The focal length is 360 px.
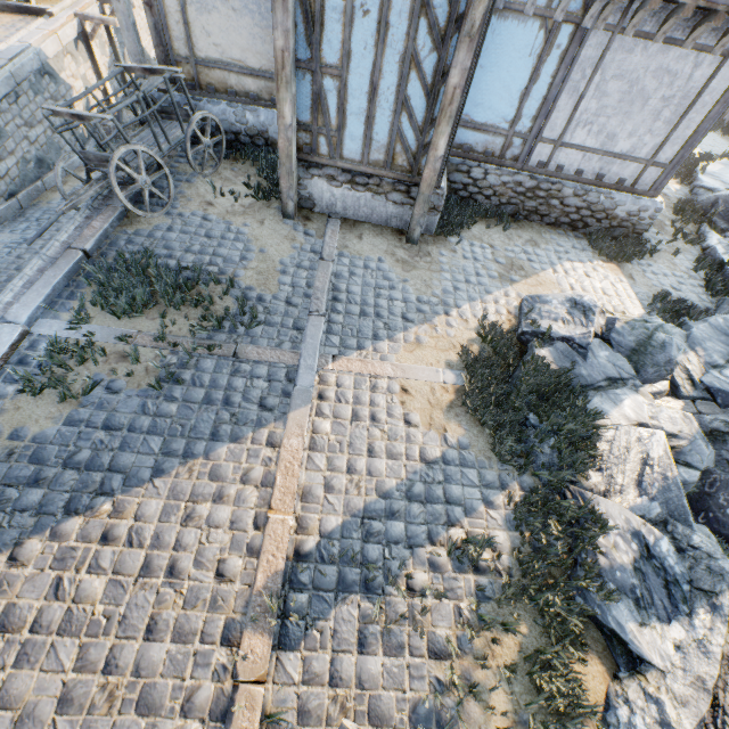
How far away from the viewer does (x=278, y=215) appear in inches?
299

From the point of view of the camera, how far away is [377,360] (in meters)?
5.66

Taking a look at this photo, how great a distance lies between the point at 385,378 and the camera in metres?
5.49

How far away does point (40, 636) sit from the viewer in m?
3.29

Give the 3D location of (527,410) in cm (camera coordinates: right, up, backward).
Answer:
(232, -65, -517)

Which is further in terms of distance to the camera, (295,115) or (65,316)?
(295,115)

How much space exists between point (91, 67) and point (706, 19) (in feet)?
62.3

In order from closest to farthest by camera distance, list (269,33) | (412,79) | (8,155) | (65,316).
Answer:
(65,316) → (412,79) → (269,33) → (8,155)

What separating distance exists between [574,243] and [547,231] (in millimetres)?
666

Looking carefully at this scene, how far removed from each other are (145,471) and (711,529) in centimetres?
851

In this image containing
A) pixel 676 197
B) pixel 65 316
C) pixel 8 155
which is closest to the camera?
pixel 65 316

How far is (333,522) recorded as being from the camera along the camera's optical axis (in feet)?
13.8

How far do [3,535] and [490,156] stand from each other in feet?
32.6

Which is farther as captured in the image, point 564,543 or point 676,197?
point 676,197

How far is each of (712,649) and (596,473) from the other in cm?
189

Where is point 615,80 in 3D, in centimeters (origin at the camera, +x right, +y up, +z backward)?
(462, 523, -671)

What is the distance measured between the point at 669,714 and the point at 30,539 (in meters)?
6.34

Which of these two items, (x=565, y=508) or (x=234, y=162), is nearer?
(x=565, y=508)

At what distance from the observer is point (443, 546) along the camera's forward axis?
4.20 meters

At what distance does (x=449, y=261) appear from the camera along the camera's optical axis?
293 inches

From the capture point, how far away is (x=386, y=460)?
472cm

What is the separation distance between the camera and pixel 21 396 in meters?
4.57

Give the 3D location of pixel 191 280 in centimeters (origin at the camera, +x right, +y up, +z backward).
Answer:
(-281, 137, -595)
